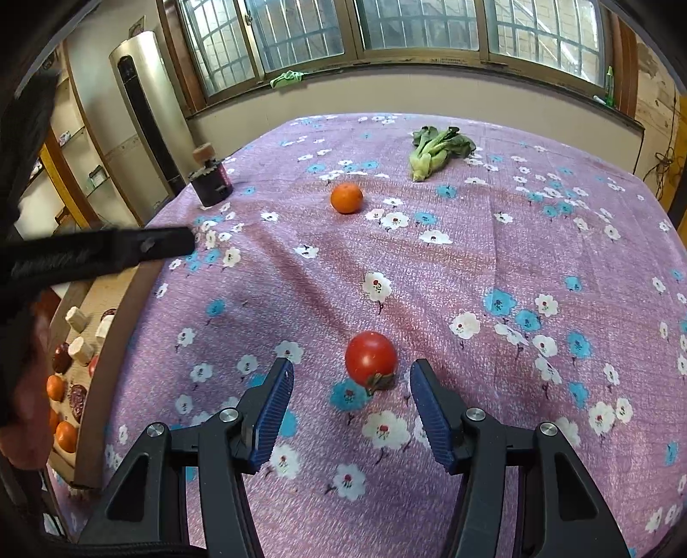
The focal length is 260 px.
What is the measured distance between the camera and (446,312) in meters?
0.165

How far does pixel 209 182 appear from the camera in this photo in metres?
0.324

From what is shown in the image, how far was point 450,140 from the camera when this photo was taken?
11.86 inches

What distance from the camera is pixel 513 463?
61mm

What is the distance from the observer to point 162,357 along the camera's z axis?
0.616ft

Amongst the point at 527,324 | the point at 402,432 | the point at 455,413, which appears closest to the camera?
the point at 455,413

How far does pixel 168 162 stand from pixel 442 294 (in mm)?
2006

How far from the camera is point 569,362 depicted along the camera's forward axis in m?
0.128

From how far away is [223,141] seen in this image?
5.013 feet

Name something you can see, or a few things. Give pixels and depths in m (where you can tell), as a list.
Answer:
- orange [346, 198]: 0.246 m
- cork knob [204, 152]: 0.303 m
- red tomato [370, 357]: 0.135 m
- cardboard box [92, 326]
- green leafy vegetable [436, 150]: 0.288 m

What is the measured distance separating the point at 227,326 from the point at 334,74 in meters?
1.321

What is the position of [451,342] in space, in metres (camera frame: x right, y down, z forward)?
(0.061, 0.028, 0.151)

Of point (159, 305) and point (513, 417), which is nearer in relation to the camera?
point (513, 417)

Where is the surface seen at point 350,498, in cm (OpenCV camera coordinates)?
(0.0, 10.9, 11.1)

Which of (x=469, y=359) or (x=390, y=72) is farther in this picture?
(x=390, y=72)

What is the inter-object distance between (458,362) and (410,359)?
29 millimetres

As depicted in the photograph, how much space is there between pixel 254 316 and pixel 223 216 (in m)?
0.193

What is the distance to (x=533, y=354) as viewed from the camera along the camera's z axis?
127mm
